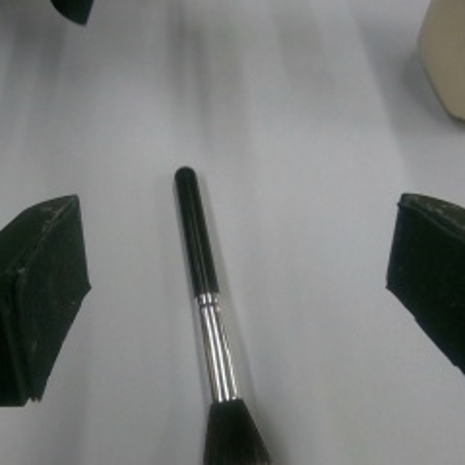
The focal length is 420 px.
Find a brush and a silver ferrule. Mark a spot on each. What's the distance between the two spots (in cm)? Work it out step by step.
Brush: pixel (231, 438), depth: about 15.3 cm
Silver ferrule: pixel (216, 345), depth: about 18.1 cm
Gap across the image: about 2.7 cm
Depth gap = 18.1 - 15.3 = 2.8 cm
Total distance = sqrt(gap across the image^2 + depth gap^2) = sqrt(2.7^2 + 2.8^2) = 3.9 cm
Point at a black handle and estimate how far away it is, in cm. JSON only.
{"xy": [196, 237], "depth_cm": 20.3}
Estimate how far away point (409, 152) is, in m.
0.230
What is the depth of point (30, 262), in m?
0.074
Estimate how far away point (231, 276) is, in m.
0.202
